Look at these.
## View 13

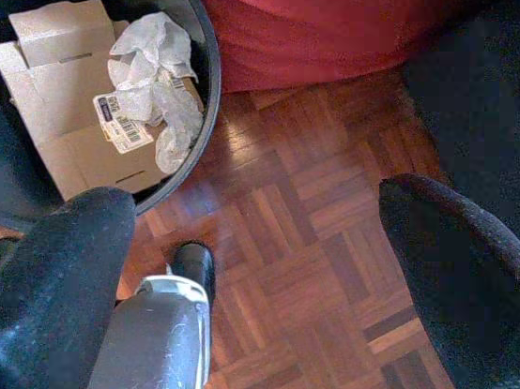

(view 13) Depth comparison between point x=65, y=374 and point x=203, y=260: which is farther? point x=203, y=260
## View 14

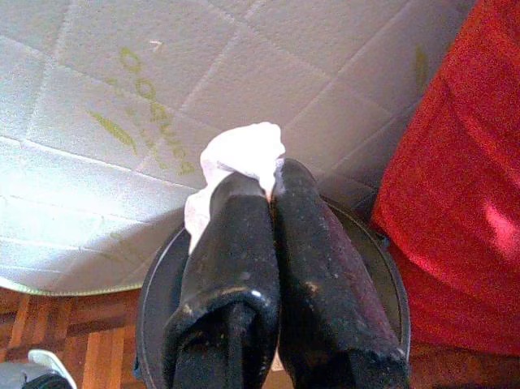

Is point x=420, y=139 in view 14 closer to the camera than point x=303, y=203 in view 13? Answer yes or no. yes
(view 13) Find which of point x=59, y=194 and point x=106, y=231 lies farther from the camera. point x=59, y=194
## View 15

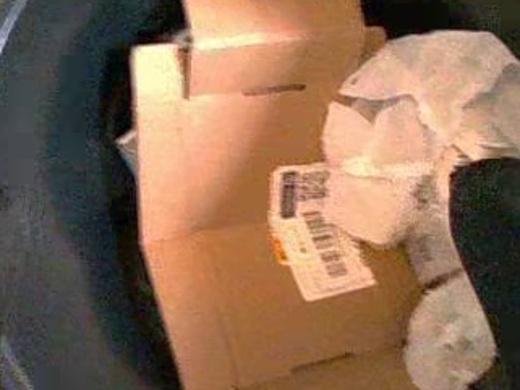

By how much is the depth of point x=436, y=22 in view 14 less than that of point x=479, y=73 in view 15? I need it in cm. 6.4cm
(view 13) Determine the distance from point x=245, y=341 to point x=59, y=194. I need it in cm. 40.1cm
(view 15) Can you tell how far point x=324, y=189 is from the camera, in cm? 40.9cm
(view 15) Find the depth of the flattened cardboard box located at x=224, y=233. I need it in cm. 41.8cm
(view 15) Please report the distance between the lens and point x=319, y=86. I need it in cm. 40.0cm
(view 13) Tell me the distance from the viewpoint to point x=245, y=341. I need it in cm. 66.1cm
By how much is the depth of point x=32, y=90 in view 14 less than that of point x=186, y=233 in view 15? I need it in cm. 14.5cm
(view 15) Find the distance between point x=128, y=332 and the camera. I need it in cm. 35.9cm
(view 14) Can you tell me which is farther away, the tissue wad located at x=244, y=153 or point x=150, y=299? point x=150, y=299
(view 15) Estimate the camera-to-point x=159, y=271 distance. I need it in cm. 40.2cm
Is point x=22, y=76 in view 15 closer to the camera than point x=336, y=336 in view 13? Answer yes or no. yes
